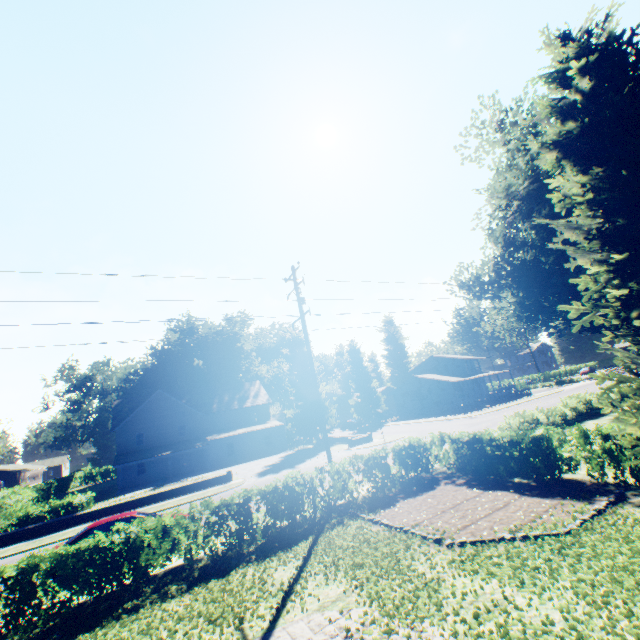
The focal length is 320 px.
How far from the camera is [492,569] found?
273 inches

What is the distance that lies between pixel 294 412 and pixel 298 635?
37.4m

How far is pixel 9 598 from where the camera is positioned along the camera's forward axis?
27.3ft

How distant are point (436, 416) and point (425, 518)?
3756 centimetres

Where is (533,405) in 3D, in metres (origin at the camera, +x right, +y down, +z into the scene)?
(23.79, 9.53, 35.66)

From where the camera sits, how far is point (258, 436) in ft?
140

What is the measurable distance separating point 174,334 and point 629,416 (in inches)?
2728

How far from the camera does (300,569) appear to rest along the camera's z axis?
8844 mm

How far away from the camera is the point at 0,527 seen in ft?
65.3

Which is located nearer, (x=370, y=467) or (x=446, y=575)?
(x=446, y=575)

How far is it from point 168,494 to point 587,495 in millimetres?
25367

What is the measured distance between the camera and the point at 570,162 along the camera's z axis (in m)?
8.05

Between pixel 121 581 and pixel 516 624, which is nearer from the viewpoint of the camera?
pixel 516 624

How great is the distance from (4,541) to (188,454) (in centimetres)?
2378

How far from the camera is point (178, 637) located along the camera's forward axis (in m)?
6.92

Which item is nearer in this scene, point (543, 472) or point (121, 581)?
point (121, 581)

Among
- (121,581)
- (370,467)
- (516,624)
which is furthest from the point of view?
(370,467)

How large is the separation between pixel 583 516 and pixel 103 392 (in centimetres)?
8640

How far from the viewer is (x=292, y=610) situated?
23.3 ft

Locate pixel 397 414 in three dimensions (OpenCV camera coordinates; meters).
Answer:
(12.63, 15.40, 52.16)

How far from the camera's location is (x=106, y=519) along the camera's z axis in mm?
12750

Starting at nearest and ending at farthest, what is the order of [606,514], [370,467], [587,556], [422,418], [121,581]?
[587,556] → [606,514] → [121,581] → [370,467] → [422,418]

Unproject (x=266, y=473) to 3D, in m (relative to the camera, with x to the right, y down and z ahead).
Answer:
(-4.45, 12.78, 26.64)
